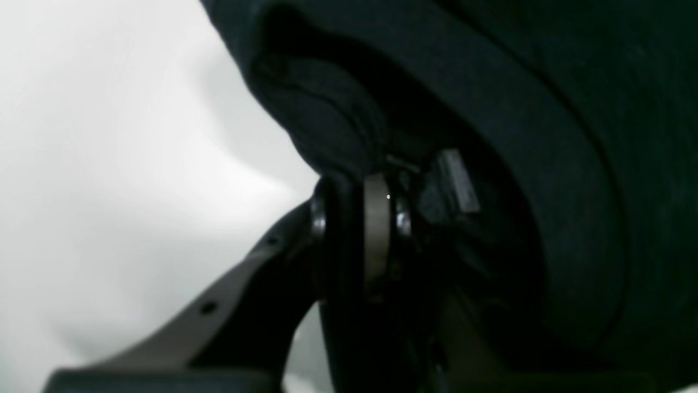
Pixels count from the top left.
The picture puts the spot at pixel x=114, y=267 at a depth of 17.4 cm.
The picture puts the spot at pixel x=91, y=155 at a depth of 16.3 cm.
The picture puts the spot at pixel x=85, y=346 at a depth of 18.4 cm.
The picture puts the spot at pixel x=79, y=218 at a depth of 17.1 cm.
The picture puts the spot at pixel x=154, y=164 at a depth of 16.2 cm.
The picture puts the spot at pixel x=164, y=264 at a depth of 17.1 cm.
